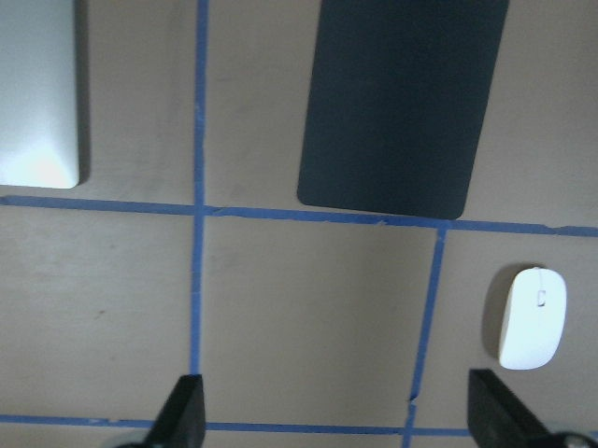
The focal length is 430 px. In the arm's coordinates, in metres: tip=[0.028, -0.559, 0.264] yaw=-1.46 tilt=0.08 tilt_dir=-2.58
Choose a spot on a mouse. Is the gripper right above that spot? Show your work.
Mouse: pixel (536, 302)
Where the gripper would land: (303, 233)
Gap right in the image: about 0.227 m
Gap up in the image: about -0.073 m
Image right, in the arm's axes = (cos(yaw), sin(yaw)) = (cos(-1.46), sin(-1.46)) = (0.111, -0.994)
Image up, in the arm's axes = (-sin(yaw), cos(yaw)) = (0.994, 0.111)
Move = gap right * image right + gap up * image up = 0.227 * (0.111, -0.994) + (-0.073) * (0.994, 0.111) = (-0.047, -0.234) m
Goal = tip + move = (0.028, -0.559) + (-0.047, -0.234) = (-0.019, -0.793) m
Length of the move = sqrt((-0.047)^2 + (-0.234)^2) = 0.239 m
Lined up (within 0.02 m)? 0.239 >= 0.02, so no
